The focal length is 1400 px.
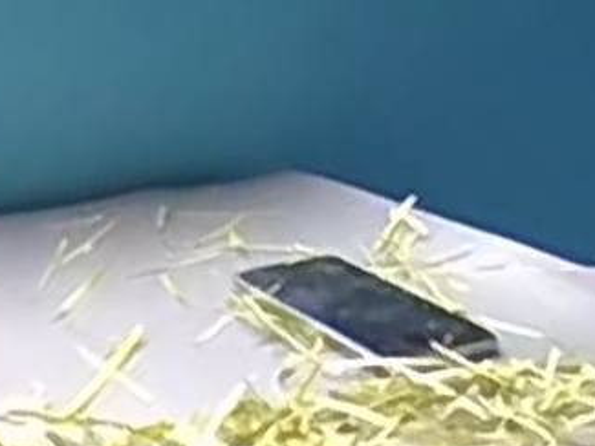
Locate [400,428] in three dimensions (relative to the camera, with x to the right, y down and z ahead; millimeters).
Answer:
(46, 93, 636)

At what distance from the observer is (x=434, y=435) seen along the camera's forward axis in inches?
25.26

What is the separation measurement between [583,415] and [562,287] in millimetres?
170

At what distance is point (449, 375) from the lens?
0.697 metres

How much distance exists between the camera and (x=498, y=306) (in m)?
0.812

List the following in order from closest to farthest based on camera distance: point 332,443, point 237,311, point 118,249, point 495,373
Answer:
point 332,443 < point 495,373 < point 237,311 < point 118,249

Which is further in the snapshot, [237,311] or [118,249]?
[118,249]

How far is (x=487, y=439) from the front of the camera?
0.638 m

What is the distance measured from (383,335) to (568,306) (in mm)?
124

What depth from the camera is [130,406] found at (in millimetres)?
679

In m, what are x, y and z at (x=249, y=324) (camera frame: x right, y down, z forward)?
(-0.026, 0.056, 0.776)

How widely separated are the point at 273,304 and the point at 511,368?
14.5 centimetres

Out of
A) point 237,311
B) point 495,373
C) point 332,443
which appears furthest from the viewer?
point 237,311

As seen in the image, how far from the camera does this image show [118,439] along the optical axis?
0.624 meters

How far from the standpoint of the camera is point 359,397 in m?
0.656

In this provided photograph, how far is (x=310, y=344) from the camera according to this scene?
74.5 centimetres

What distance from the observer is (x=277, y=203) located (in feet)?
3.296

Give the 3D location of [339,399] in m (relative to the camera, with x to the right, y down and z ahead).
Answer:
(0.019, 0.082, 0.654)

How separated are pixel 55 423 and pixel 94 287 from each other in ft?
0.705

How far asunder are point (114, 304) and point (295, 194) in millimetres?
229

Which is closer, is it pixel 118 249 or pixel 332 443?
pixel 332 443

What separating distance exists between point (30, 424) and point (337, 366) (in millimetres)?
165
